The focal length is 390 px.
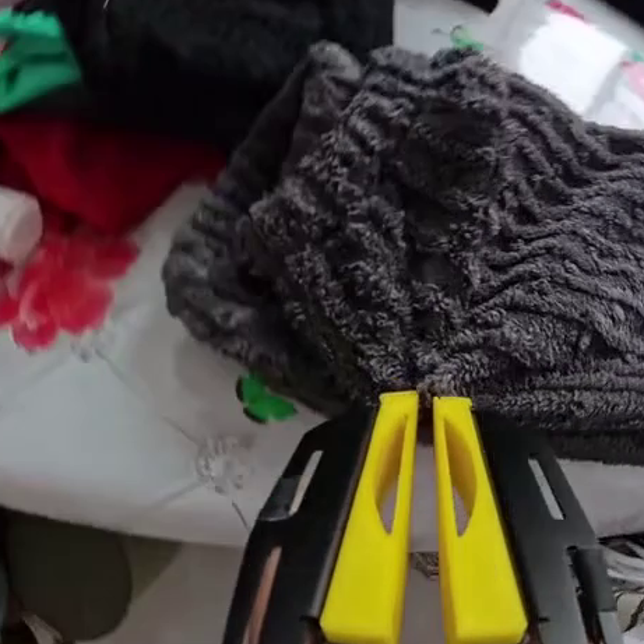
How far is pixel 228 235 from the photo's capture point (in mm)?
189

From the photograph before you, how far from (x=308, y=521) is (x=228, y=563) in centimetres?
94.0

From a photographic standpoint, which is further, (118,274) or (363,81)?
(118,274)

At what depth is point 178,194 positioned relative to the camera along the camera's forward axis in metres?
0.25

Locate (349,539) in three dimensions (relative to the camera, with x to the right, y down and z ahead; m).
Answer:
(0.004, 0.043, 0.071)

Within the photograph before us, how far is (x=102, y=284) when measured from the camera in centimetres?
23.0

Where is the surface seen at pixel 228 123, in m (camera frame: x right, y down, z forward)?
(-0.060, -0.118, 0.226)

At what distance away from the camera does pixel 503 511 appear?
0.07 metres

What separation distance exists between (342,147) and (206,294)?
0.283 ft

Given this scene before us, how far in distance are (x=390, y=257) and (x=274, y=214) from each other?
50 millimetres

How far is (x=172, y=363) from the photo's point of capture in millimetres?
215

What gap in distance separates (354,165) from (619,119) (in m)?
0.37

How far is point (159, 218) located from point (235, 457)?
154mm

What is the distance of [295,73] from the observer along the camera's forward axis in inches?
7.70

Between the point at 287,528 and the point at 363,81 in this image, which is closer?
the point at 287,528

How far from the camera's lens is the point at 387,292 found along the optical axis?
0.516ft

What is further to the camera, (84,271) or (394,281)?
(84,271)

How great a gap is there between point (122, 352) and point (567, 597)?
23.2cm

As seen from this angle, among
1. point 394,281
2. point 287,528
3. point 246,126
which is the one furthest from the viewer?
point 246,126

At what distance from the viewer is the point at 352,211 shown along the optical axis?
160 mm

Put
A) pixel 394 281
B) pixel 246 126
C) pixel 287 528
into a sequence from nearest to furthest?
pixel 287 528
pixel 394 281
pixel 246 126

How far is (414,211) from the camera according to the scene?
171mm

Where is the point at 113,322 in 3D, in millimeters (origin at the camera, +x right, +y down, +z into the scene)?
(-123, -4, 222)
